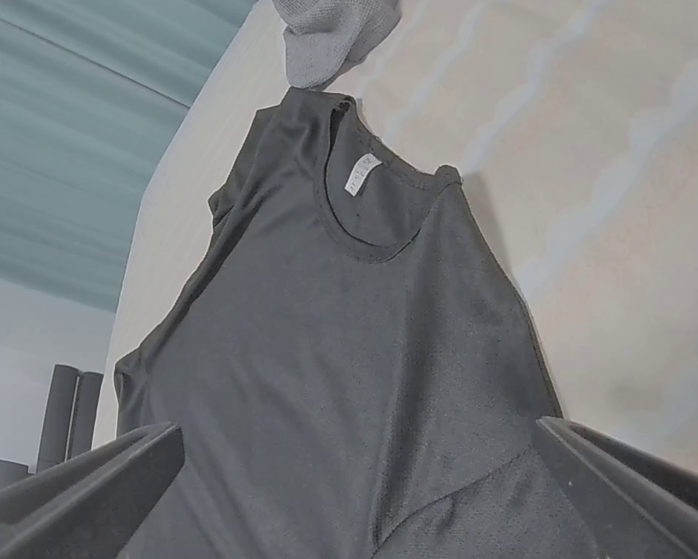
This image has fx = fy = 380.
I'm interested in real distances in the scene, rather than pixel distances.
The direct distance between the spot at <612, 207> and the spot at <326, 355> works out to 18cm.
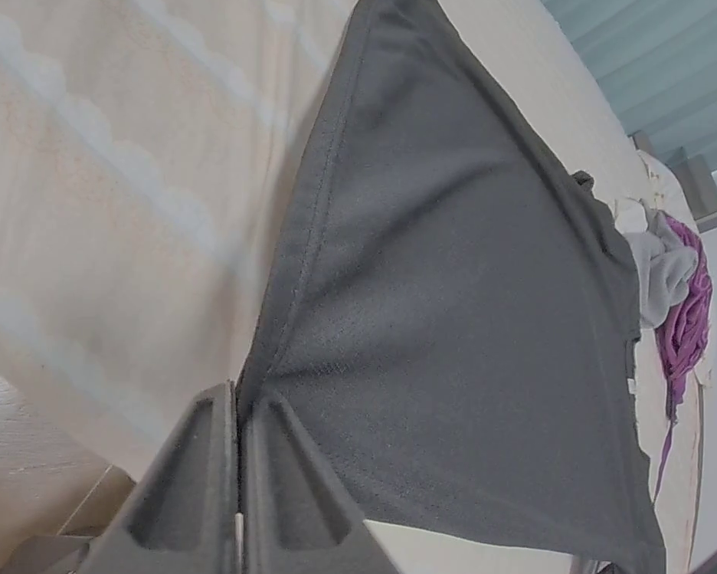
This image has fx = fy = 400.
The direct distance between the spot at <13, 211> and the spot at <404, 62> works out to 28cm.
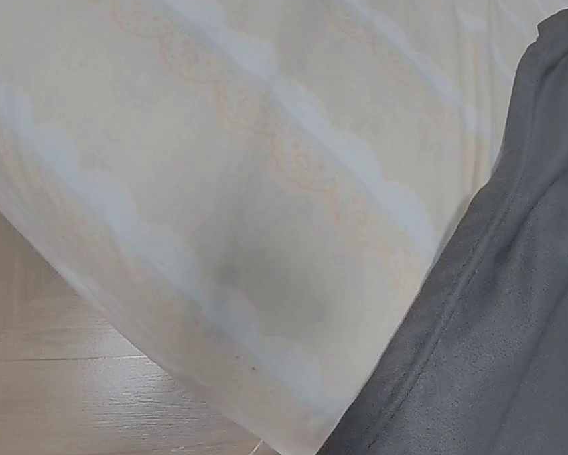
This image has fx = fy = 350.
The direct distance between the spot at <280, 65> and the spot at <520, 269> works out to 14cm.
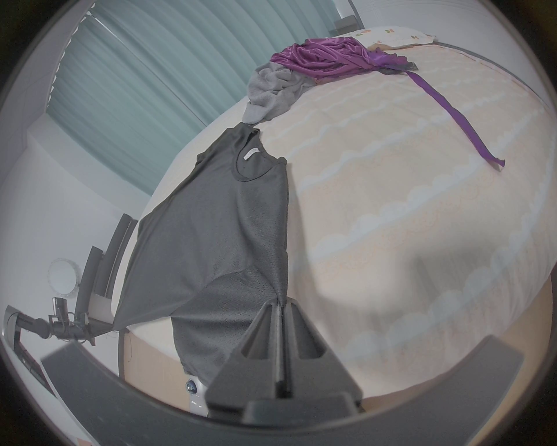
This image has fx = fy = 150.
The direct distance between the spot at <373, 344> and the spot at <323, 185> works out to 14cm.
